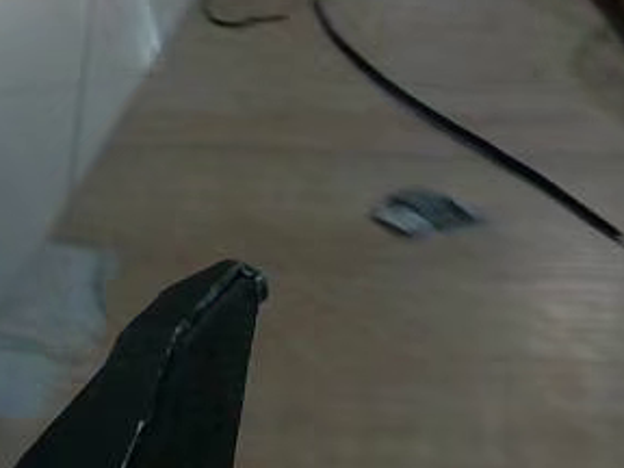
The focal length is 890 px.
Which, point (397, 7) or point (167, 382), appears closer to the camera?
point (167, 382)

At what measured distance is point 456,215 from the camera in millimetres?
264

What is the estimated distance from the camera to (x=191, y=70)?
0.34 metres

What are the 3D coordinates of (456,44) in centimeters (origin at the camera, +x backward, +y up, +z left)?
(-33.7, 7.3, -5.6)

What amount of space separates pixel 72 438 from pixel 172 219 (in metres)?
0.20

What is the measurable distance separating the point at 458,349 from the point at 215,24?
19.7cm

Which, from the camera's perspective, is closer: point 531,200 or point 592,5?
point 531,200

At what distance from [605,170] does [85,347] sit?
16.0 cm

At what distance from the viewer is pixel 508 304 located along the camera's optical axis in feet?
0.77

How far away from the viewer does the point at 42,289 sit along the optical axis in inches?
10.47

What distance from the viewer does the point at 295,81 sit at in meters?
0.33

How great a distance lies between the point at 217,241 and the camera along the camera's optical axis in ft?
0.89

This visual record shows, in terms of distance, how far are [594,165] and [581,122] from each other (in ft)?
0.08

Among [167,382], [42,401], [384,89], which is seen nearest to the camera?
[167,382]

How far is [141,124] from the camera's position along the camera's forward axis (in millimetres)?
322

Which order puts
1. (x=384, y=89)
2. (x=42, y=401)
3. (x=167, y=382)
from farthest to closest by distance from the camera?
(x=384, y=89), (x=42, y=401), (x=167, y=382)

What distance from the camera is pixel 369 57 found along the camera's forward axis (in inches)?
13.22

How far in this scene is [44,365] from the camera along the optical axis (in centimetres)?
24.4

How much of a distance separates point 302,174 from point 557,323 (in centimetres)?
10.0

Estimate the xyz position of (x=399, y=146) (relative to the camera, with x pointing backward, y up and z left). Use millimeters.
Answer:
(-293, 29, -29)

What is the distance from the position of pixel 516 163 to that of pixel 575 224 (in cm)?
3.1

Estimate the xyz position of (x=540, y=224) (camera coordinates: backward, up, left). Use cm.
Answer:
(-25.7, 0.3, -6.8)

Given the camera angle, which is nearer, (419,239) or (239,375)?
(239,375)
